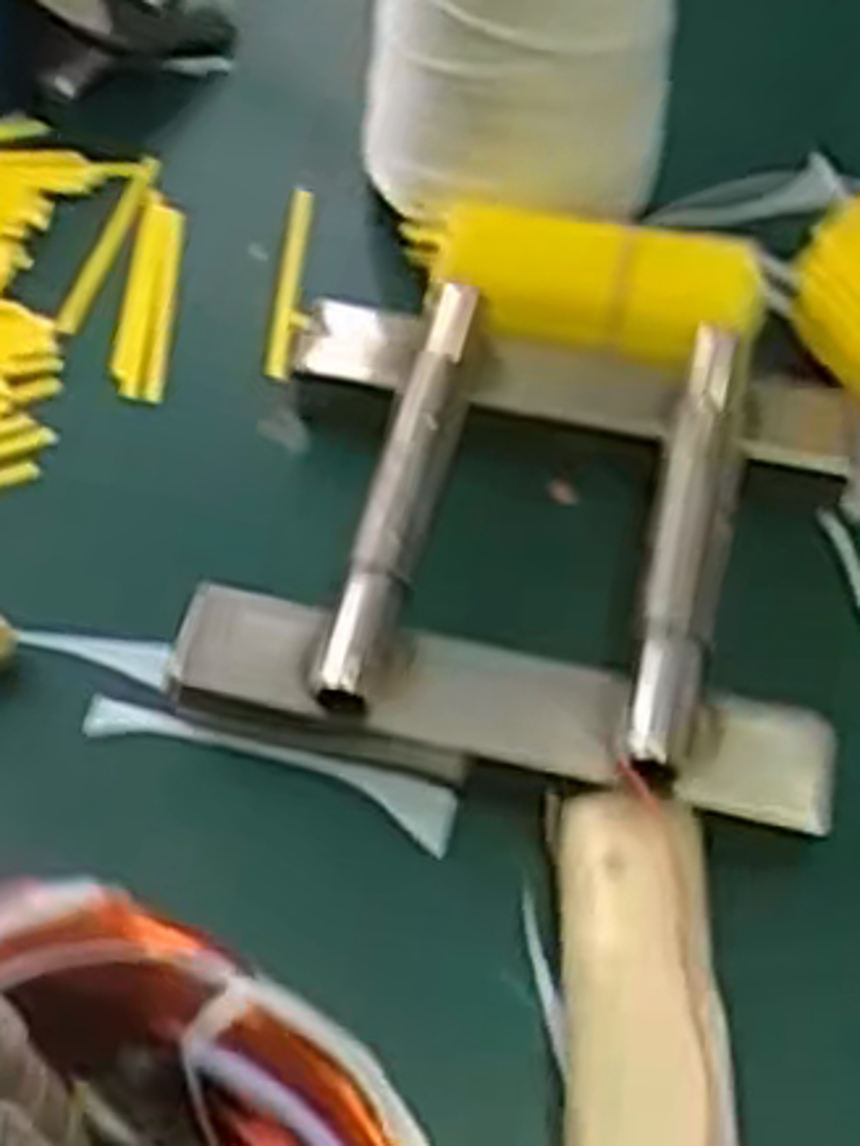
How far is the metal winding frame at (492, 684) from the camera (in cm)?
57.6
